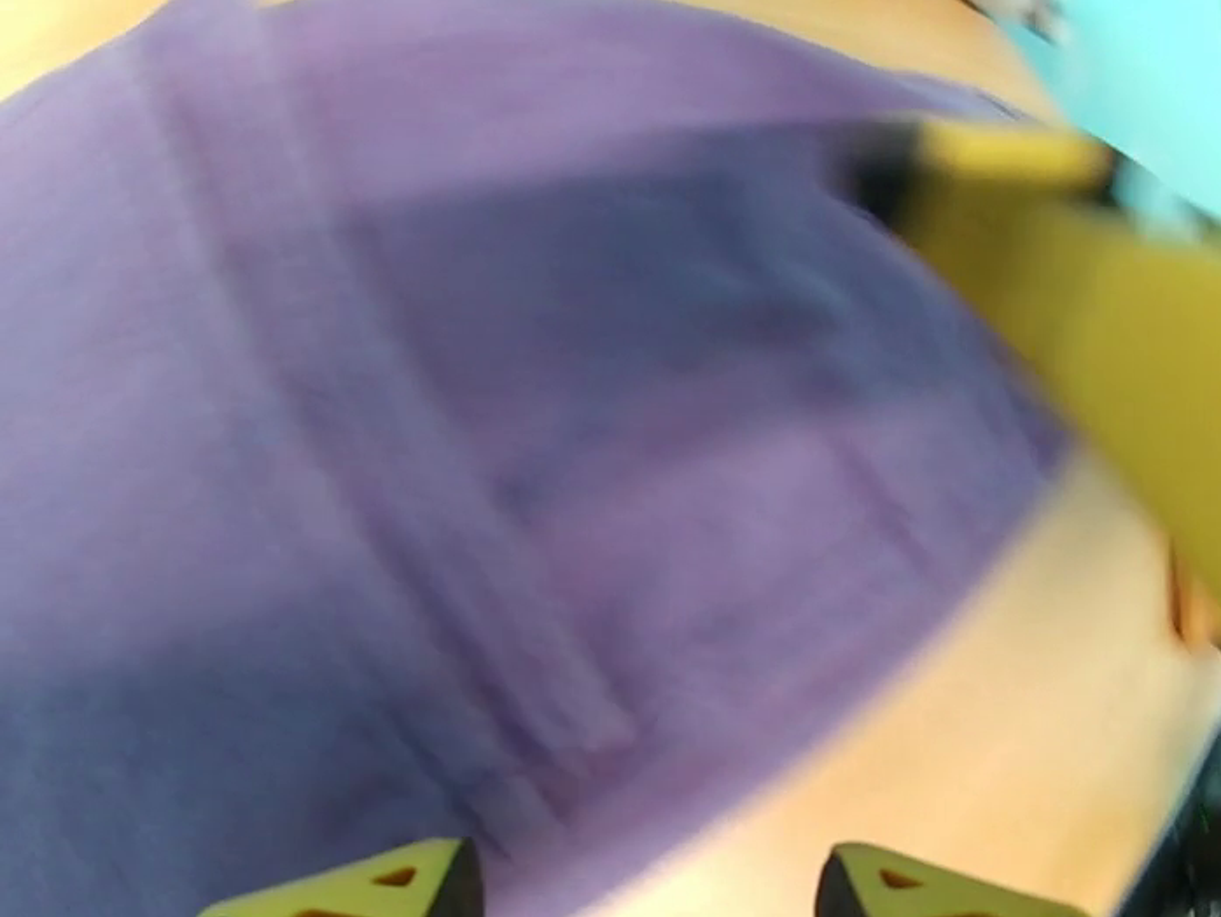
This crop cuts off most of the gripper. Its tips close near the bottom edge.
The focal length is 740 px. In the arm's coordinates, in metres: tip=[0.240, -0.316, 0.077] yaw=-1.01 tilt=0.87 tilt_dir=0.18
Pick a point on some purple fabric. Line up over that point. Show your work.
Purple fabric: pixel (492, 461)
Going straight down, the gripper lands at: (539, 827)
Offset right in the picture ≈ -0.014 m
Offset up in the picture ≈ 0.082 m
Picture right, in the arm's axes = (cos(yaw), sin(yaw)) = (cos(-1.01), sin(-1.01)) = (0.532, -0.847)
Picture up, in the arm's axes = (-sin(yaw), cos(yaw)) = (0.847, 0.532)
Move = offset right × picture right + offset up × picture up = -0.014 × (0.532, -0.847) + 0.082 × (0.847, 0.532) = (0.062, 0.055) m
Goal = tip + move = (0.240, -0.316) + (0.062, 0.055) = (0.302, -0.261) m
Distance to move = √(0.062² + 0.055²) = 0.083 m
Lined up before moving (within 0.02 m)? 0.083 ≥ 0.02, so no
